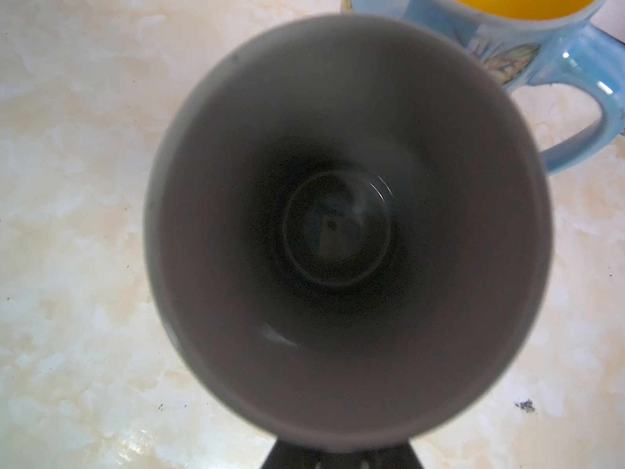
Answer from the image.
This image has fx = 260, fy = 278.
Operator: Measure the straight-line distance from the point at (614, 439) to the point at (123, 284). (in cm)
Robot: About 31.3 cm.
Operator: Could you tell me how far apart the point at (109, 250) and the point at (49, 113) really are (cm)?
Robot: About 9.6 cm.
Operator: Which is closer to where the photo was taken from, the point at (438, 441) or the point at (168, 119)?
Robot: The point at (438, 441).
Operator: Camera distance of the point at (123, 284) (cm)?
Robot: About 16.5 cm.
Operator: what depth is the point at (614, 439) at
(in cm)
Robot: About 15.1 cm.
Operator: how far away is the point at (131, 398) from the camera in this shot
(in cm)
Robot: About 15.5 cm.
